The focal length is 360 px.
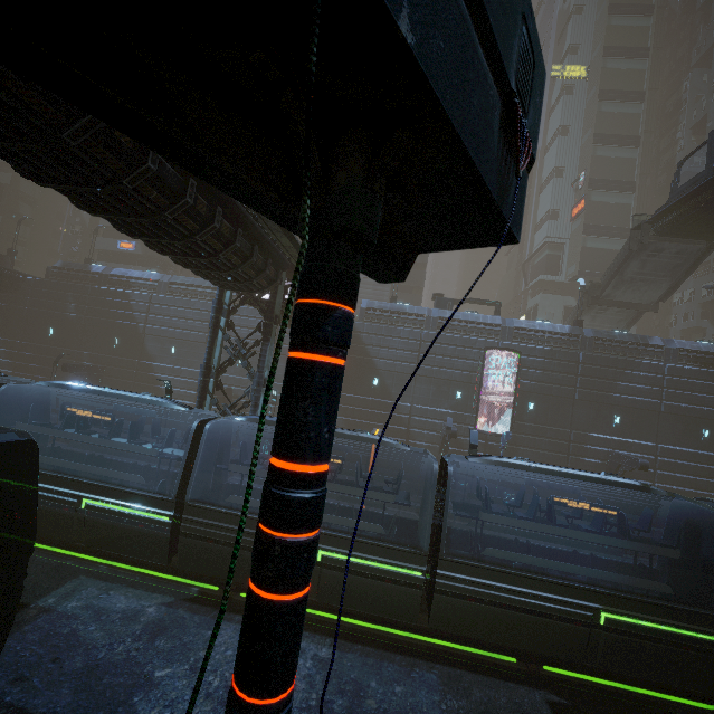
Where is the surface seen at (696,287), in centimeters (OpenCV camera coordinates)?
(4495, -914, 4737)

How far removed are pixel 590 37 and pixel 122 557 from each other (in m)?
75.1

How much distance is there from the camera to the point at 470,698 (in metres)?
9.81

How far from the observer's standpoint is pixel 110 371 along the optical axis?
3153 centimetres

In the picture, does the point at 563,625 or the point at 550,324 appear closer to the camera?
the point at 563,625

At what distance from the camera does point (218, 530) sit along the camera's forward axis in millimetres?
11640

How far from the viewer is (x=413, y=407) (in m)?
28.4

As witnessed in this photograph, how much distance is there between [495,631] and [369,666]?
384cm

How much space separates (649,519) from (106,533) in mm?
18185

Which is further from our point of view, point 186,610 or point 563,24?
point 563,24

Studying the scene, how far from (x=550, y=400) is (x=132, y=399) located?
27283 mm

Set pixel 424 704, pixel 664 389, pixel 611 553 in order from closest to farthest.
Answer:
pixel 424 704 → pixel 611 553 → pixel 664 389

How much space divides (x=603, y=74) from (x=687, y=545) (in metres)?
58.9

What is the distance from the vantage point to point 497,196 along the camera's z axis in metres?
1.98

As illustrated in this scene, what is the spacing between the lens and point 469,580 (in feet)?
34.9

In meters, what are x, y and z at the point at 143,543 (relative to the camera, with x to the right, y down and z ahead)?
(-7.14, 6.25, 11.96)

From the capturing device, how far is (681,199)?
2172 centimetres

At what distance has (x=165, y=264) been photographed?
145 feet

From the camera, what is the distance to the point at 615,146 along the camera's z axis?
4521 cm

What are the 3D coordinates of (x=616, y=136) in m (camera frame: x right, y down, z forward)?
(32.68, -27.71, 45.08)

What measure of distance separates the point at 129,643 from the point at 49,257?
215 feet

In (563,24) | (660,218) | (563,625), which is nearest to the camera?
(563,625)

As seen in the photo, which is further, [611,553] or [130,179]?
[611,553]
